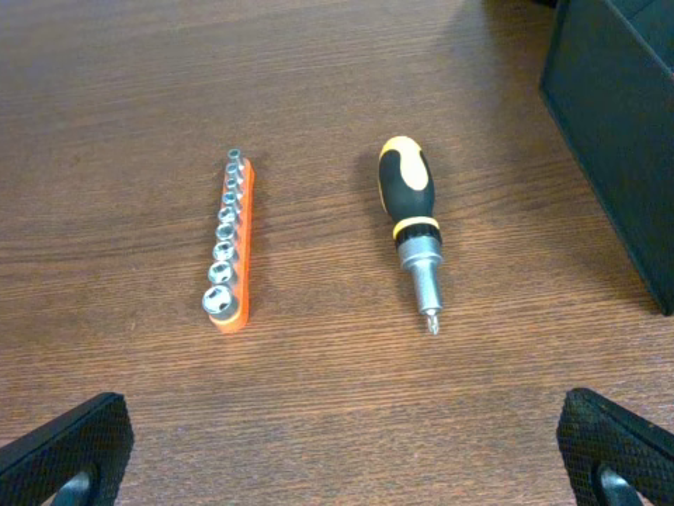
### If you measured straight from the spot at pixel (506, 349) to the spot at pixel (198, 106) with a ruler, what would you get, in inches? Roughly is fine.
About 11 inches apart.

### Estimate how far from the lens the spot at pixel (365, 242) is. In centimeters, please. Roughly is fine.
Roughly 26 centimeters from the viewpoint.

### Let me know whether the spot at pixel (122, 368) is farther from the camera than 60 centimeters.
No.

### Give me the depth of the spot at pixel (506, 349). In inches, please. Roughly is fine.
About 8 inches from the camera.

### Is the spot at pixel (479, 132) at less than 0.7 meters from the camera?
Yes.

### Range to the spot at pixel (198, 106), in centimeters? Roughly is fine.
Maybe 36 centimeters.

